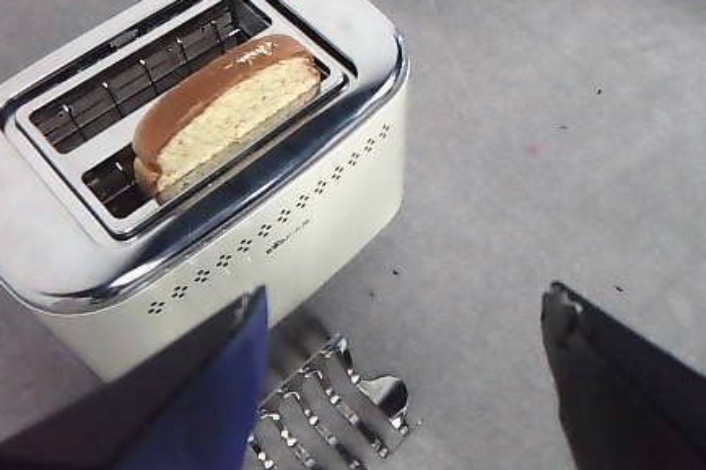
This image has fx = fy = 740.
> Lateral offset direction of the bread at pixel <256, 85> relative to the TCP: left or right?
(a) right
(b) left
b
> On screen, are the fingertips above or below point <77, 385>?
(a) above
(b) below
a
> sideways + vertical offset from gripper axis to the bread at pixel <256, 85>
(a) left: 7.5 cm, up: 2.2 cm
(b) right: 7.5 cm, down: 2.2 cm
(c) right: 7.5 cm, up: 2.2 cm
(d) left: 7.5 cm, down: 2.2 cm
d
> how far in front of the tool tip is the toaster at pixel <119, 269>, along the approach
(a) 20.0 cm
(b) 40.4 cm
a
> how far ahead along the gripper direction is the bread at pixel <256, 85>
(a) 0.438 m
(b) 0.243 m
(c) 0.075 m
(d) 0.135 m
b
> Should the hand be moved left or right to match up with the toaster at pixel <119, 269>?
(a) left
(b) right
a
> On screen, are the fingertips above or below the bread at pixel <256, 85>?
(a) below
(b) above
a
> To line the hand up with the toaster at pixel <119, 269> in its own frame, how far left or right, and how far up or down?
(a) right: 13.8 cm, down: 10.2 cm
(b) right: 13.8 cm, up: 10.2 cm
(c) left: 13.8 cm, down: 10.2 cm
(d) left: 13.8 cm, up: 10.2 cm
c
